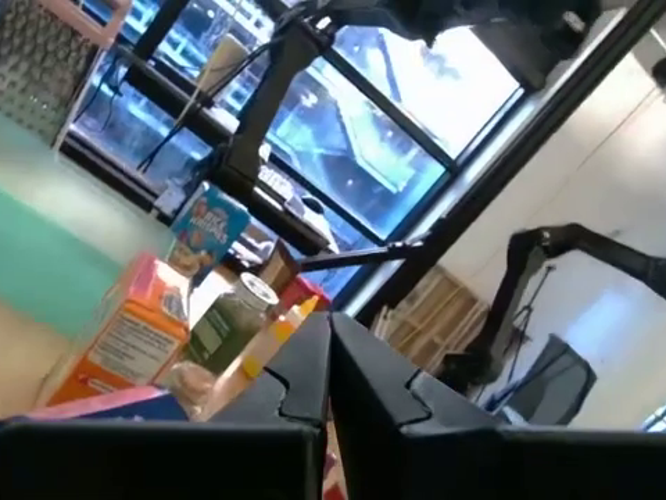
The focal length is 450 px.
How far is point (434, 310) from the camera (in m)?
2.555
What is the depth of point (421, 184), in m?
2.563
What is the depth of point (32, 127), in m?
0.558
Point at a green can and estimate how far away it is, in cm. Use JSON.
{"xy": [231, 324], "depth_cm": 42.5}
